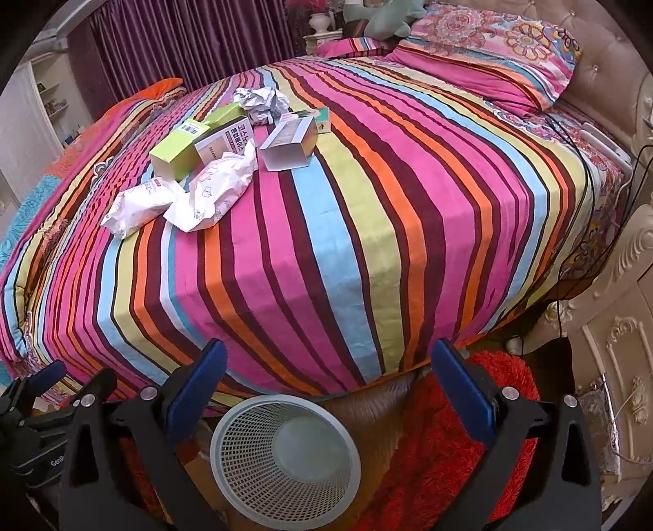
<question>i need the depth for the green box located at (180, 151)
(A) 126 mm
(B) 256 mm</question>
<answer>B</answer>
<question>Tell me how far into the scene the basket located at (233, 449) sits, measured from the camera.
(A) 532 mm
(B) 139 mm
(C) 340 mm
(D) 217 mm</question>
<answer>C</answer>
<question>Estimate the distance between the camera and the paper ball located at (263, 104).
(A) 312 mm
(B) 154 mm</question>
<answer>A</answer>
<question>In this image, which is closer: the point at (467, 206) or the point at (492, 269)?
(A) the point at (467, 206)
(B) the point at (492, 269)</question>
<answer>A</answer>
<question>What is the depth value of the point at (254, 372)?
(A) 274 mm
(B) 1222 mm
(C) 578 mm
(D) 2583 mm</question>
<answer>A</answer>
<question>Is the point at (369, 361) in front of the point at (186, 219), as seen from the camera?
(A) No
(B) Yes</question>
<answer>A</answer>
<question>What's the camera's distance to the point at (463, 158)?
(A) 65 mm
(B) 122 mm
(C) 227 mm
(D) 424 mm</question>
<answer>C</answer>
